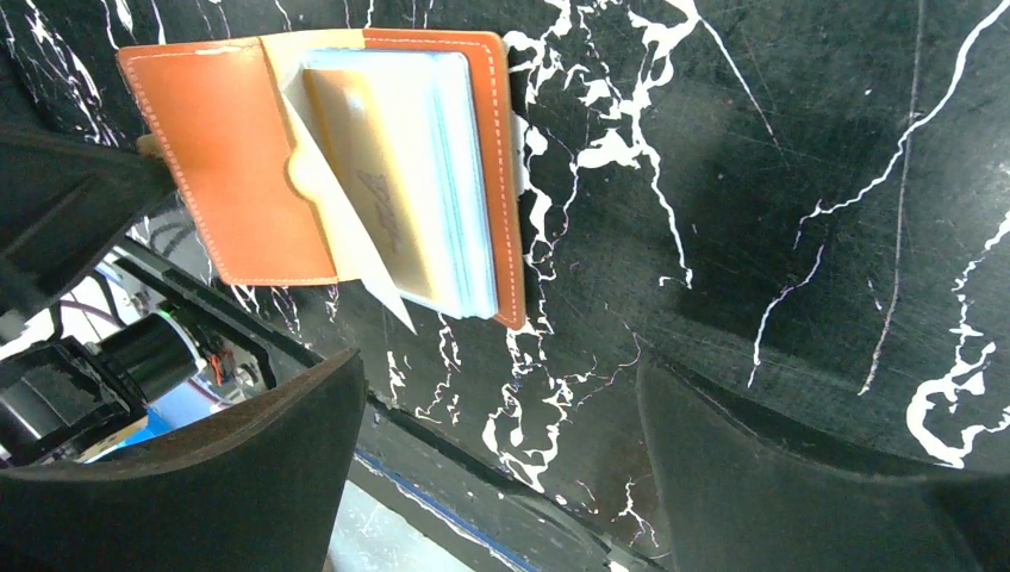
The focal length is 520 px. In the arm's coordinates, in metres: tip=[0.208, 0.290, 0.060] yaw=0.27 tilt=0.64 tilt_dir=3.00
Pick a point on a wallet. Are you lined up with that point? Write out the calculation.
Wallet: at (331, 130)
Where the gripper would land if lowered straight down: (574, 281)
Error right in the image ~ -0.094 m
Error up in the image ~ 0.039 m
Image right, in the arm's axes = (cos(yaw), sin(yaw)) = (cos(0.27), sin(0.27)) = (0.964, 0.267)
Image up, in the arm's axes = (-sin(yaw), cos(yaw)) = (-0.267, 0.964)
Move = error right * image right + error up * image up = -0.094 * (0.964, 0.267) + 0.039 * (-0.267, 0.964) = (-0.101, 0.012) m
Target = tip + move = (0.208, 0.290) + (-0.101, 0.012) = (0.107, 0.302) m
Length of the move = sqrt((-0.101)**2 + 0.012**2) = 0.102 m
Lined up (within 0.02 m)? 0.102 >= 0.02, so no
